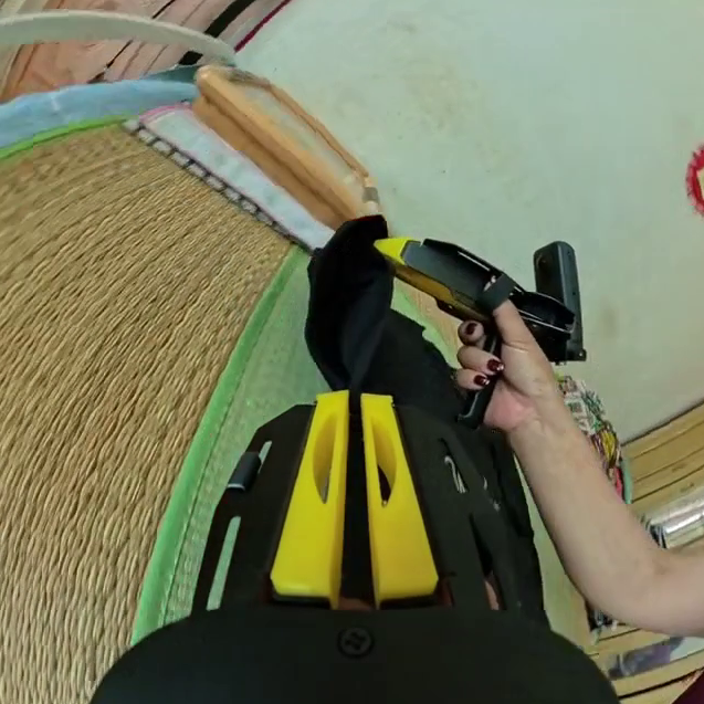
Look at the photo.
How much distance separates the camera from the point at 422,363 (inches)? It's roughly 25.9in from the lens.
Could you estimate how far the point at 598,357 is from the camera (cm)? 139.6cm.
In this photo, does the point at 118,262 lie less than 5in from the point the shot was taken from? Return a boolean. false
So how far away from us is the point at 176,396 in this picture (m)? The camera is 0.241m from the point at 176,396.
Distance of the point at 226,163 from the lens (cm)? Looks like 44.3cm.
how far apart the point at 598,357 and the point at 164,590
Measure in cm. 194.5cm
